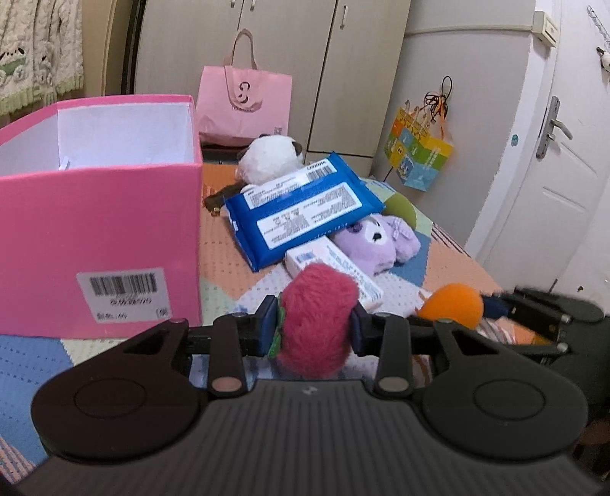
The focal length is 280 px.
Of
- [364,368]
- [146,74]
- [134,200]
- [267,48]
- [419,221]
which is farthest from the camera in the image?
[267,48]

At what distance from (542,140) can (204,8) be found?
1194 millimetres

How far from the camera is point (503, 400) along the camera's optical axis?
45 mm

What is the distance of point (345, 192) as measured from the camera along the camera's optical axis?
255 mm

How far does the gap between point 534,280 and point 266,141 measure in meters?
1.373

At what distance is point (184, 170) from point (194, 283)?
63 millimetres

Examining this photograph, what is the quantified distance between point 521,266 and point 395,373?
1228 millimetres

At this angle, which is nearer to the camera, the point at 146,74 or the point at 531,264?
the point at 146,74

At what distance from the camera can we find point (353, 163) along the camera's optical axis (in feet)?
4.158

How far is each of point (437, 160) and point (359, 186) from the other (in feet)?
2.345

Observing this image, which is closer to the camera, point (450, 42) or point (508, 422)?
point (508, 422)

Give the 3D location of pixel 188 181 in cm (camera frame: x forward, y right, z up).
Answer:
(11.1, -5.1, 2.2)

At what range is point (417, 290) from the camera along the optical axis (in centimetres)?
24.8

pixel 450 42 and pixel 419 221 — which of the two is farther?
pixel 450 42

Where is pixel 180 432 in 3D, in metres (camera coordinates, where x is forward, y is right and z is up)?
(0.042, -0.025, -0.039)

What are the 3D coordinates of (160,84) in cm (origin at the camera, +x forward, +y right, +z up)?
(79.6, -51.5, 52.5)

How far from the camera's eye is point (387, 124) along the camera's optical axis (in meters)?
1.187

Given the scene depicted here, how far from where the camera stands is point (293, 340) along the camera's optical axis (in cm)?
12.1

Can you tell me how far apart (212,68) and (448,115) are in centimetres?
81.8

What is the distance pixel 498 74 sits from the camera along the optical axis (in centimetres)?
60.7

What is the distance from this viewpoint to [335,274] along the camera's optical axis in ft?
0.448

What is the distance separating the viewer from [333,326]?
121mm

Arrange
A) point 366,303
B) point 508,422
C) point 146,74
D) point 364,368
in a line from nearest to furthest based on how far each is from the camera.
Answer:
point 508,422, point 364,368, point 366,303, point 146,74
